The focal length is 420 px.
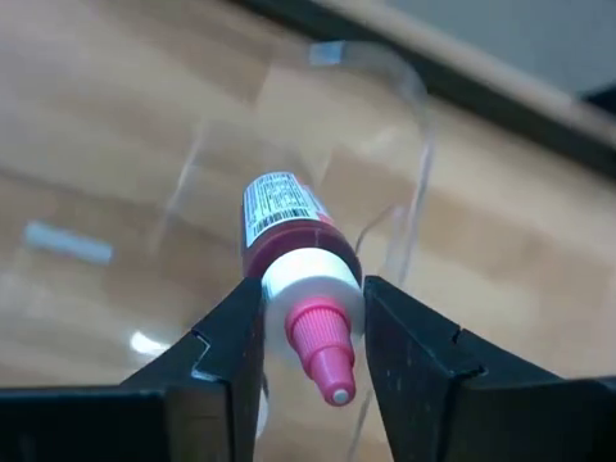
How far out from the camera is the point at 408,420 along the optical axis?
7.7cm

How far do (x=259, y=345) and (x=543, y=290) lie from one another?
10.71 inches

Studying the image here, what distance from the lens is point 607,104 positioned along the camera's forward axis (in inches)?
12.26

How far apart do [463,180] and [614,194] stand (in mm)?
125

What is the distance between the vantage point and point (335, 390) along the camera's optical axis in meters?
0.082

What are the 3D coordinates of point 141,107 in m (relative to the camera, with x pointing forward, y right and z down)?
(0.229, -0.093, -0.070)

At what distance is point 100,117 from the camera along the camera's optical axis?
0.731 feet

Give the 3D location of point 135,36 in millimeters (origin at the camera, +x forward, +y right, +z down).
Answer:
(229, -98, -110)

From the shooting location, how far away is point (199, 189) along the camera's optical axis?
23.6 cm

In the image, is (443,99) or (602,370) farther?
(602,370)

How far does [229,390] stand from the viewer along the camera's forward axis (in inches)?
2.36

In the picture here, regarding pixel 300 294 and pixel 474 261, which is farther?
pixel 474 261

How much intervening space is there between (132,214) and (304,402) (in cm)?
14.7

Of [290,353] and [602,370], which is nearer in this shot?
[290,353]

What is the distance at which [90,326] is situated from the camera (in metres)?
0.218

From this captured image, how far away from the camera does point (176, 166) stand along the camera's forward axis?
23.3cm

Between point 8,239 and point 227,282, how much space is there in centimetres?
11.7
